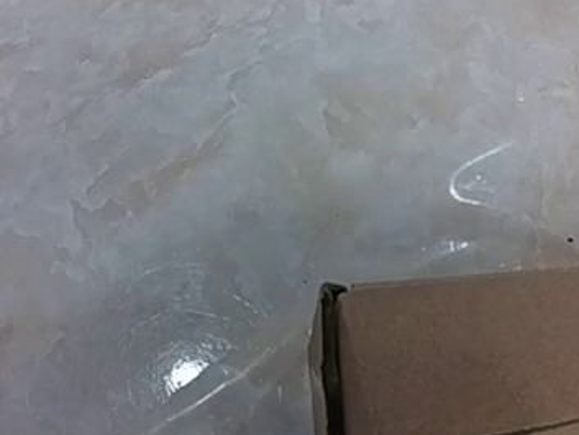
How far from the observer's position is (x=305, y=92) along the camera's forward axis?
9.58 inches

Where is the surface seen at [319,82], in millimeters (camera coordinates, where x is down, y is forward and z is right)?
(-58, 245, 12)

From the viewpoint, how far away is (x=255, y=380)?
0.668ft

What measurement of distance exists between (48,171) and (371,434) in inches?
7.51

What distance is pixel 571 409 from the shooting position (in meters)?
0.087

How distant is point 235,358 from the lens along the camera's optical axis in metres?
0.206

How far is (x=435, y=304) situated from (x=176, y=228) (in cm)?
13.1

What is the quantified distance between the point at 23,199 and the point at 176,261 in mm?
73

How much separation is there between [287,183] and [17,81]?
13.7cm

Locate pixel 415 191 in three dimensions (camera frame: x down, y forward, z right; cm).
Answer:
(-1.1, 22.8, 5.0)

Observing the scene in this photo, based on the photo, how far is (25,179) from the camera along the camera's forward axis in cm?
23.0

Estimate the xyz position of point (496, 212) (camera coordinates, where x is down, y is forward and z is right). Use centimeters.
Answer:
(-0.2, 22.5, 8.4)

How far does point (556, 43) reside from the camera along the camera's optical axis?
0.840 ft

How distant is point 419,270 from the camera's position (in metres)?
0.217

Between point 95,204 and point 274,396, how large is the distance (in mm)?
103

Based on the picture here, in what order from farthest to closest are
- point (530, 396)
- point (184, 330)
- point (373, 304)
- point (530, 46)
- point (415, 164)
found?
1. point (530, 46)
2. point (415, 164)
3. point (184, 330)
4. point (373, 304)
5. point (530, 396)

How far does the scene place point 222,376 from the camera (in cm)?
20.4

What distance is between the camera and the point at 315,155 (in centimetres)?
23.3

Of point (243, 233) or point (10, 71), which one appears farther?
point (10, 71)

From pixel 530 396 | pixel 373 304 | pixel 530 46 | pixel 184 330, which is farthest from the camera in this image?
pixel 530 46

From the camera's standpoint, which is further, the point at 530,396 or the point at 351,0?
the point at 351,0

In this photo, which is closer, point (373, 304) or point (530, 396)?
point (530, 396)

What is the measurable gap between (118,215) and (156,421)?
80mm
